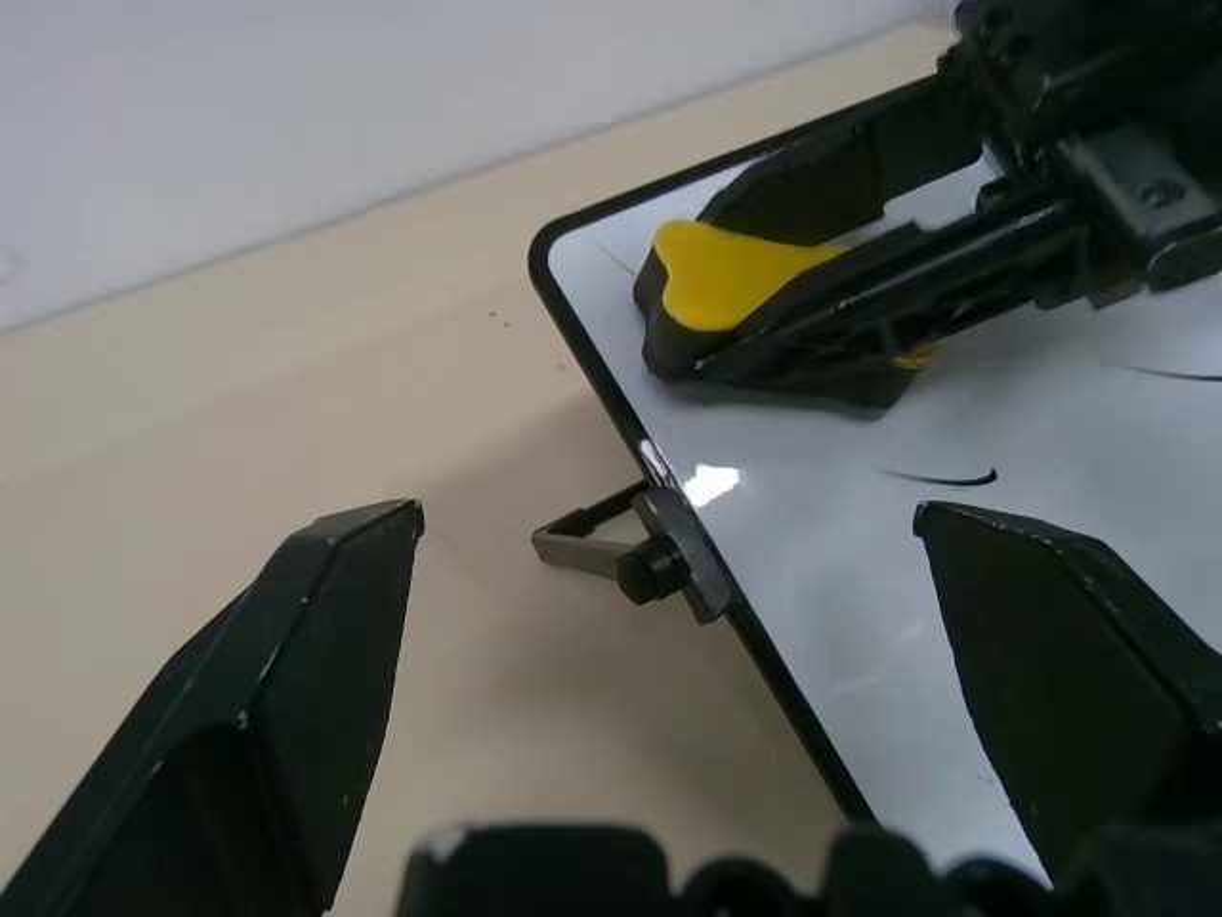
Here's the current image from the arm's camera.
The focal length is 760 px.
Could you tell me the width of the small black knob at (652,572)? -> 0.6 in wide.
